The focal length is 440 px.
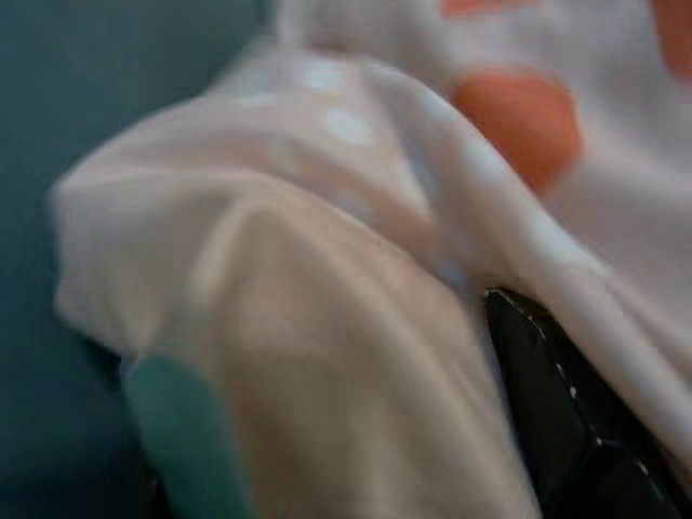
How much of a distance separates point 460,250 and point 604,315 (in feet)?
0.10

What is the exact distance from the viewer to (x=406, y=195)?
0.10m

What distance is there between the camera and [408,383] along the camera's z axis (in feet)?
0.22

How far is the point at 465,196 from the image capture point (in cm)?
9.6

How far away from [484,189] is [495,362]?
0.117ft

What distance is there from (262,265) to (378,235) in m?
0.03

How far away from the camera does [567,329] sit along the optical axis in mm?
76

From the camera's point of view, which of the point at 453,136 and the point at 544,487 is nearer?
the point at 544,487

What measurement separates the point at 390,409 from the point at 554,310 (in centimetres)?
3.6

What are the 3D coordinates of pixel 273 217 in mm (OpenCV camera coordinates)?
(-12, -7, 72)

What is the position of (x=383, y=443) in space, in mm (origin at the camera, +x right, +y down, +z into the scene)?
(5, 27, 64)

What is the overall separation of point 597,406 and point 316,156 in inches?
2.69

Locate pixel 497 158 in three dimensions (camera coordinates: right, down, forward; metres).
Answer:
(0.032, -0.022, 0.096)

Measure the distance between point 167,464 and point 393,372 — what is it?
0.114 ft

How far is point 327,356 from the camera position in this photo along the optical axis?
0.07 m

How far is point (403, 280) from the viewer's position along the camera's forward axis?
8.6cm

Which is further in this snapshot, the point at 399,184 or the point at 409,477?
the point at 399,184

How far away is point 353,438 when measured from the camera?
63 millimetres

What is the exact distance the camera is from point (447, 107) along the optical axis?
0.336 ft

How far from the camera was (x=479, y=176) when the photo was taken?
9.4 cm

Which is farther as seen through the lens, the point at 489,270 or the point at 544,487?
the point at 489,270
